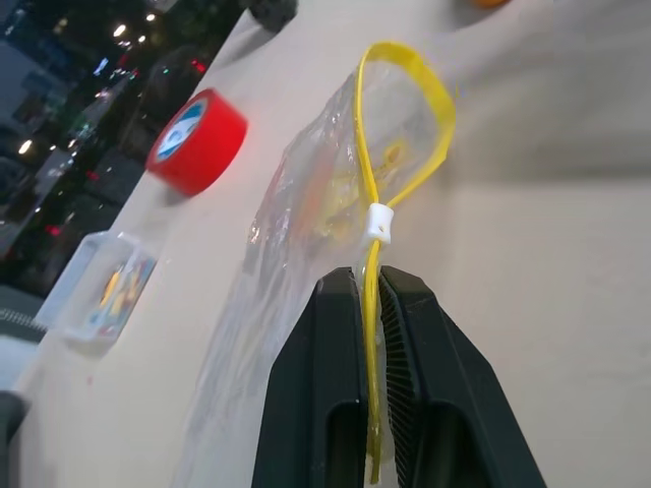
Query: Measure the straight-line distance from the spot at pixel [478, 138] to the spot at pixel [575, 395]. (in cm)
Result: 12.3
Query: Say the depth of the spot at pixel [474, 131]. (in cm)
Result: 19.8
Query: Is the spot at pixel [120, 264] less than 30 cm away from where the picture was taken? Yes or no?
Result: No
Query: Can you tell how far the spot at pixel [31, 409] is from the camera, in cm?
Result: 42.2
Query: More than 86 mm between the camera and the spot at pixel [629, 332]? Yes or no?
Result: Yes
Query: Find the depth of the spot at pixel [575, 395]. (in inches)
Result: 4.7
